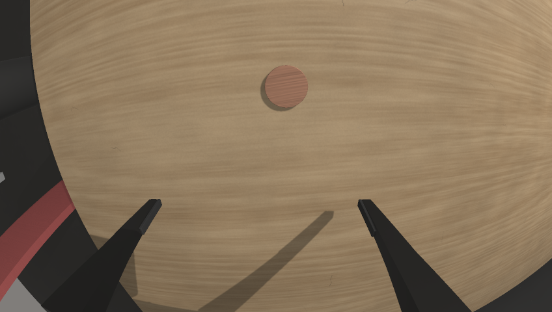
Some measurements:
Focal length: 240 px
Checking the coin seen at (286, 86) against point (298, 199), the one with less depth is the coin seen at (286, 86).
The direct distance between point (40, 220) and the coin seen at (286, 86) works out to 1266 millimeters.
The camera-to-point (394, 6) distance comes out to 87 millimeters.
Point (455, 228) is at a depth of 148 millimeters.
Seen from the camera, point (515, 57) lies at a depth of 93 millimeters.
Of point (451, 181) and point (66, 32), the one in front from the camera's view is point (66, 32).
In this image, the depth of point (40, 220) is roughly 678 millimeters.
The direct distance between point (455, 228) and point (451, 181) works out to 54 millimeters.
